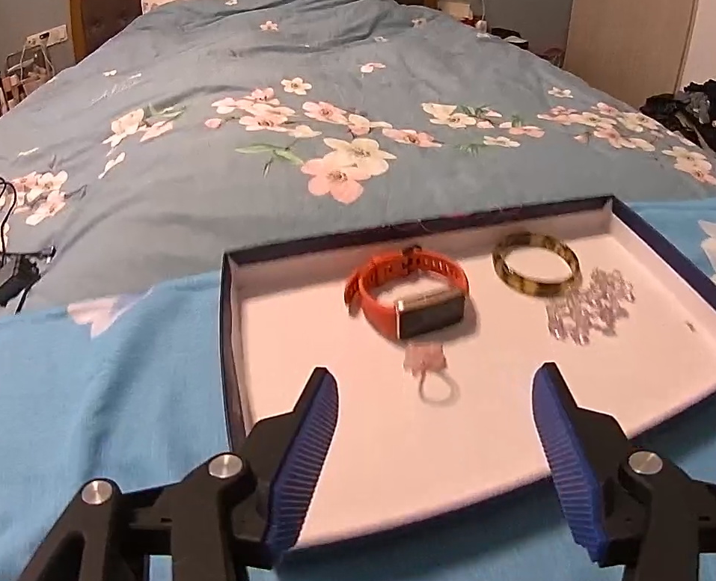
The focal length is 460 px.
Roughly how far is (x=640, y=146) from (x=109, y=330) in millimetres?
850

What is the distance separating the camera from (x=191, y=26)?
144.9cm

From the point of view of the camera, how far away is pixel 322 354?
0.839 ft

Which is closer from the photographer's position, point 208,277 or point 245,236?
point 208,277

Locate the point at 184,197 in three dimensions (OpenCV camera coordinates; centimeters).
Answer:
(-19.6, -9.9, 48.1)

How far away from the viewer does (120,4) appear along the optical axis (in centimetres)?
160.6

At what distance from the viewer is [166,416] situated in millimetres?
223

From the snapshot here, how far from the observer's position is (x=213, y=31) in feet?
4.405

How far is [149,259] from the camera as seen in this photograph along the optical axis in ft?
1.402

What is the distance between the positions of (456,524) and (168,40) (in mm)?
1654

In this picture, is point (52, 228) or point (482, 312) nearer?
point (482, 312)

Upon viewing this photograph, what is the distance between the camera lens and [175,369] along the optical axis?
0.812ft

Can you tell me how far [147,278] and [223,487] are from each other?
387 mm

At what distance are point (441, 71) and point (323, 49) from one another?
399mm

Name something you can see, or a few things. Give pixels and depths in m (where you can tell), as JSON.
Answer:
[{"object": "cloth", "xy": [54, 413], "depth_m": 0.218}, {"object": "orange smartwatch", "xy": [409, 293]}, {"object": "mottled green bangle", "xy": [535, 265]}, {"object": "shallow blue-edged tray", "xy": [690, 271], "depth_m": 0.258}, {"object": "small pink ring", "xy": [432, 379]}, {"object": "clear bead bracelet", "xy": [589, 312]}]

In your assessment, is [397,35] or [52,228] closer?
[52,228]

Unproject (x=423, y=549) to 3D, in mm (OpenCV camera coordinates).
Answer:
(23, 110, 171)

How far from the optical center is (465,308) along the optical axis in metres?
0.278
